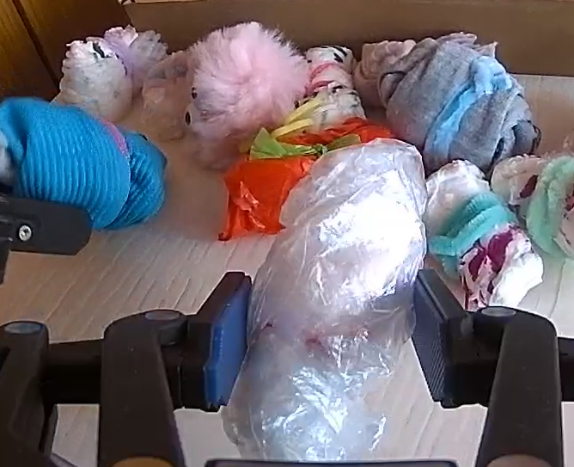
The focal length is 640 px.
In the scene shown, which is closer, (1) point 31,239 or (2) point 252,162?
(1) point 31,239

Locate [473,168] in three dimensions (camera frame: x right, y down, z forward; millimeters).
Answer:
(66, -22, 220)

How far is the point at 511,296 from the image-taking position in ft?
0.627

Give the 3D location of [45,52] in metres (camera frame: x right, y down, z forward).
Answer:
(-0.202, -0.143, 0.486)

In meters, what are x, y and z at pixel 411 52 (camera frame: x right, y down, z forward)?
(0.049, -0.071, 0.242)

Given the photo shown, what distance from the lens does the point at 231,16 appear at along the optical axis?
1.044 feet

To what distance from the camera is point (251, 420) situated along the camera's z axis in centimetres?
12.7

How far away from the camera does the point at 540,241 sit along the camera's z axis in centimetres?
20.8

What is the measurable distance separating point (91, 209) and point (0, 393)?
16.1cm

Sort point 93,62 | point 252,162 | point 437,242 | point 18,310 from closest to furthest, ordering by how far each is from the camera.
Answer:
point 437,242 → point 252,162 → point 18,310 → point 93,62

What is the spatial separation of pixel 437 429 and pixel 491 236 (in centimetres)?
6.4

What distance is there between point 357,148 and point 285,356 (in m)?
0.049

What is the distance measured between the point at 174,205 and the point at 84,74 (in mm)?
95

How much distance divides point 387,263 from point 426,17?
0.185 m

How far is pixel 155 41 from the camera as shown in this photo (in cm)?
34.5

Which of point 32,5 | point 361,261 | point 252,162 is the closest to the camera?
point 361,261

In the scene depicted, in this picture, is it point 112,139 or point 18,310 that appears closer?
point 112,139

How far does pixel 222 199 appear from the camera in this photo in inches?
11.04

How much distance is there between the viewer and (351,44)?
11.80 inches

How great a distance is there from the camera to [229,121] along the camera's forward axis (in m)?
0.265

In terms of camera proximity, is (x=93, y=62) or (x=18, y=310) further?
(x=93, y=62)

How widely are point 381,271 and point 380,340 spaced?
0.014m

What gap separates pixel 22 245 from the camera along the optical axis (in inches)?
7.01
